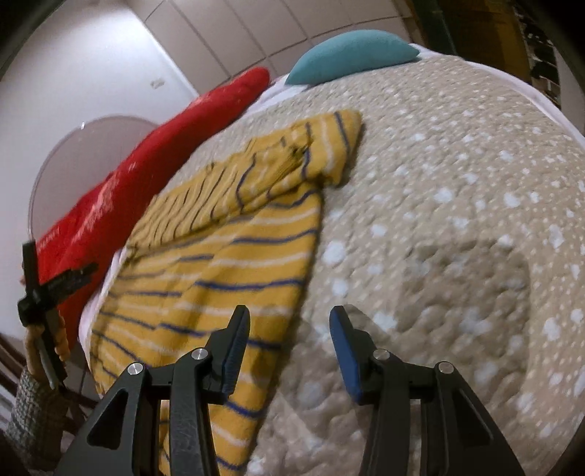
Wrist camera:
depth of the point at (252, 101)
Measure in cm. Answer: 84.2cm.
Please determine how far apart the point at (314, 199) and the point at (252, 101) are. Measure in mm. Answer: 935mm.
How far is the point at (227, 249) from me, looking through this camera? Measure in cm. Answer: 18.6cm.
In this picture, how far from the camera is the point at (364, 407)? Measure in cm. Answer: 8.8cm.
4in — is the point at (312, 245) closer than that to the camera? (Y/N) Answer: N.
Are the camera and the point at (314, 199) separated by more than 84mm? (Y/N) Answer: Y.
